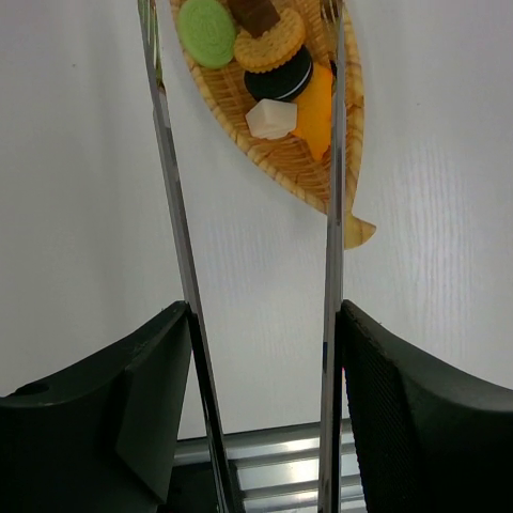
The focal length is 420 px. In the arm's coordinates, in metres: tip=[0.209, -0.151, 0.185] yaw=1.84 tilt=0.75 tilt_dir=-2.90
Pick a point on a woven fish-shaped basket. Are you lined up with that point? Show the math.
Woven fish-shaped basket: pixel (283, 159)
Going straight down, the gripper lands at: (260, 255)
Error right in the image ≈ 0.017 m
Error up in the image ≈ 0.069 m
Image right, in the arm's axes = (cos(yaw), sin(yaw)) = (cos(1.84), sin(1.84)) = (-0.266, 0.964)
Image up, in the arm's axes = (-sin(yaw), cos(yaw)) = (-0.964, -0.266)
Move = error right * image right + error up * image up = 0.017 * (-0.266, 0.964) + 0.069 * (-0.964, -0.266) = (-0.071, -0.002) m
Goal = tip + move = (0.209, -0.151) + (-0.071, -0.002) = (0.138, -0.153) m
Distance to move = sqrt((-0.071)^2 + (-0.002)^2) = 0.071 m
Lined up (within 0.02 m)? 0.071 >= 0.02, so no
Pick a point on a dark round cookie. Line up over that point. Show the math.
Dark round cookie: pixel (281, 84)
Going straight down, the gripper lands at: (260, 255)
Error right in the image ≈ 0.015 m
Error up in the image ≈ 0.115 m
Image right, in the arm's axes = (cos(yaw), sin(yaw)) = (cos(1.84), sin(1.84)) = (-0.266, 0.964)
Image up, in the arm's axes = (-sin(yaw), cos(yaw)) = (-0.964, -0.266)
Move = error right * image right + error up * image up = 0.015 * (-0.266, 0.964) + 0.115 * (-0.964, -0.266) = (-0.115, -0.016) m
Goal = tip + move = (0.209, -0.151) + (-0.115, -0.016) = (0.094, -0.167) m
Distance to move = sqrt((-0.115)^2 + (-0.016)^2) = 0.116 m
Lined up to begin with (within 0.02 m)? 0.116 >= 0.02, so no
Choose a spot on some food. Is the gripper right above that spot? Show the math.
Food: pixel (271, 120)
Going straight down, the gripper lands at: (260, 255)
Error right in the image ≈ 0.009 m
Error up in the image ≈ 0.092 m
Image right, in the arm's axes = (cos(yaw), sin(yaw)) = (cos(1.84), sin(1.84)) = (-0.266, 0.964)
Image up, in the arm's axes = (-sin(yaw), cos(yaw)) = (-0.964, -0.266)
Move = error right * image right + error up * image up = 0.009 * (-0.266, 0.964) + 0.092 * (-0.964, -0.266) = (-0.091, -0.016) m
Goal = tip + move = (0.209, -0.151) + (-0.091, -0.016) = (0.118, -0.167) m
Distance to move = sqrt((-0.091)^2 + (-0.016)^2) = 0.092 m
Lined up (within 0.02 m)? 0.092 >= 0.02, so no
